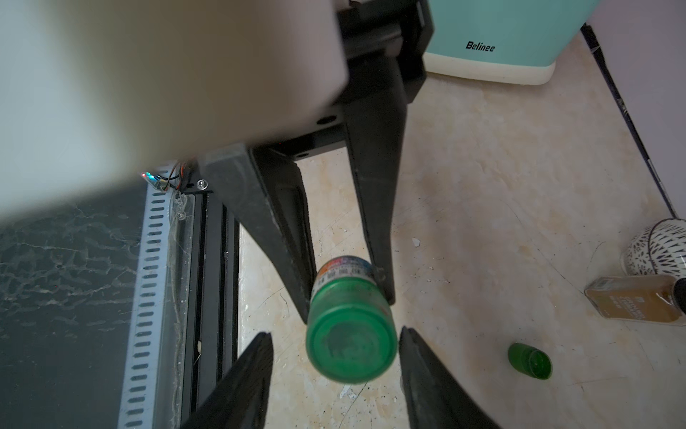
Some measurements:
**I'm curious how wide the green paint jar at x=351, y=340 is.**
3.1 cm

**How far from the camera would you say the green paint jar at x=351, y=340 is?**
8.8 cm

